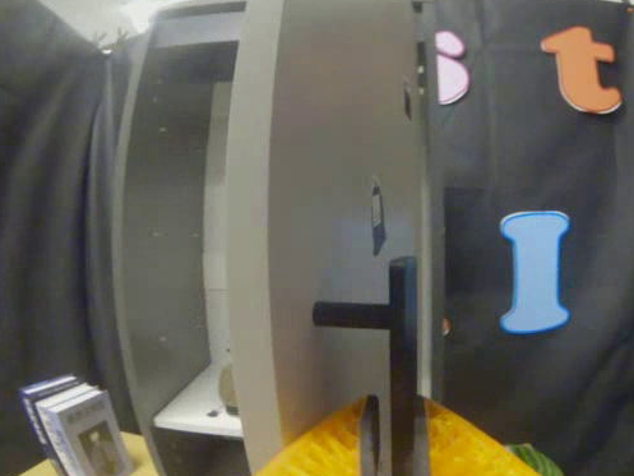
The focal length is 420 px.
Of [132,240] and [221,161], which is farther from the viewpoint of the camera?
[221,161]

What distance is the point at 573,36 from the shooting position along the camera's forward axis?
2.363 ft

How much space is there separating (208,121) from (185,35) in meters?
0.264

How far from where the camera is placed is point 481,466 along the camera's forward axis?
8.9cm

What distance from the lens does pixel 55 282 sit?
0.886m

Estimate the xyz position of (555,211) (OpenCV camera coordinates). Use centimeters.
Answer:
(49.9, -6.6, 77.8)

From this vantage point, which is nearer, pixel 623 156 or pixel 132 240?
pixel 132 240

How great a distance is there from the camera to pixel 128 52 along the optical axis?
101.1 centimetres

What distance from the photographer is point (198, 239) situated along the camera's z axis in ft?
2.387

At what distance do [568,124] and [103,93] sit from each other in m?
1.187

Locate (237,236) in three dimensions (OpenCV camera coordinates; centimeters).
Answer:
(-2.3, 0.0, 12.1)

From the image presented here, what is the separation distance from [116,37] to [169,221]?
36.09 inches

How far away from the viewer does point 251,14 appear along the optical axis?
0.124 metres

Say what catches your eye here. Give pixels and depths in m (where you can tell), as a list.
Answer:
- pale shelf (202, 411): 0.505 m
- door (310, 179)
- cabinet (166, 217): 0.590 m

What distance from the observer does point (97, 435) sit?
647 millimetres

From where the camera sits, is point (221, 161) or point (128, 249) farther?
point (221, 161)

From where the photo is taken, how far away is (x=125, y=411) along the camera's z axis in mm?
908

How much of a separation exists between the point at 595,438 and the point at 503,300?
520 millimetres
